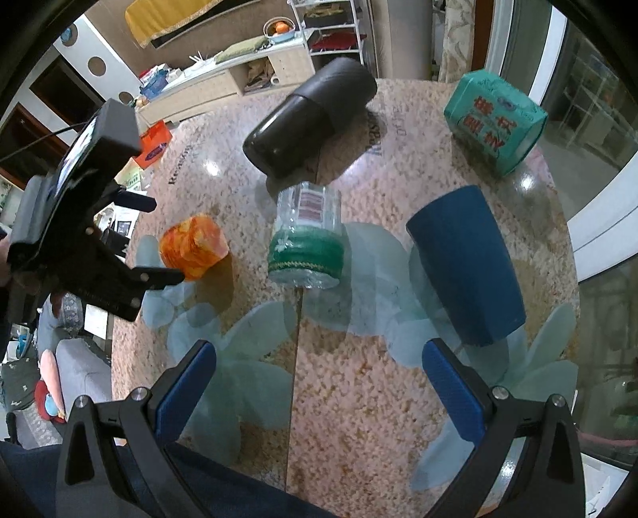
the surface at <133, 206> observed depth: 20.3 cm
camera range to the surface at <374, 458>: 17.7 cm
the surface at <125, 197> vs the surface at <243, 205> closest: The surface at <125, 197>
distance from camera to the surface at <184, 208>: 30.9 cm
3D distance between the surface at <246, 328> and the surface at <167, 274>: 9.8 cm
